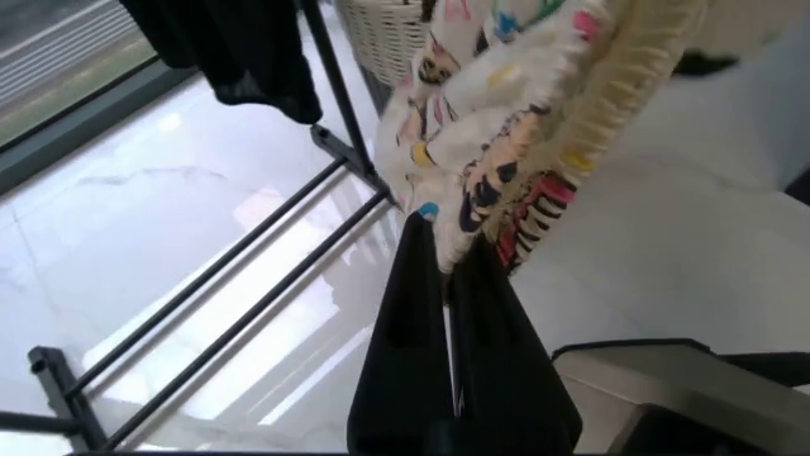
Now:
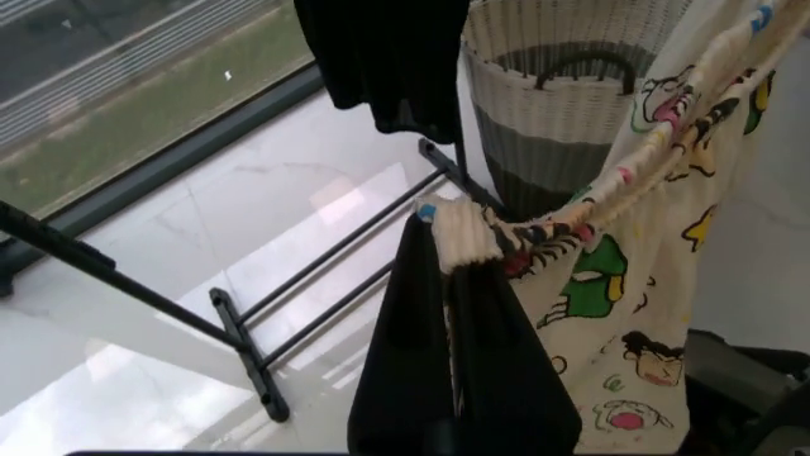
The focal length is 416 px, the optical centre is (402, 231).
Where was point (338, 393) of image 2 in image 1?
out of view
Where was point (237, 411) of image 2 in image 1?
out of view
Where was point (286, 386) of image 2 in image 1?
out of view
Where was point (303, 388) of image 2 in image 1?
out of view
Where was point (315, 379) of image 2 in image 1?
out of view
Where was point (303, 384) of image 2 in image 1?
out of view
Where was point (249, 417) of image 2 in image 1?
out of view
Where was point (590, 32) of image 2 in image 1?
out of view
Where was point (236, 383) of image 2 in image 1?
out of view
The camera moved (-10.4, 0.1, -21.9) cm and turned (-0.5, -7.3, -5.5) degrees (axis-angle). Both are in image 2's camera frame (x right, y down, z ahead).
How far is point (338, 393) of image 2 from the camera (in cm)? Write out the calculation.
Same point in image 1: out of view, so can't triangulate
Estimated depth: about 88.5 cm
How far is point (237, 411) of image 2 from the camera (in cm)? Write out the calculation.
Same point in image 1: out of view, so can't triangulate
Estimated depth: about 91.8 cm
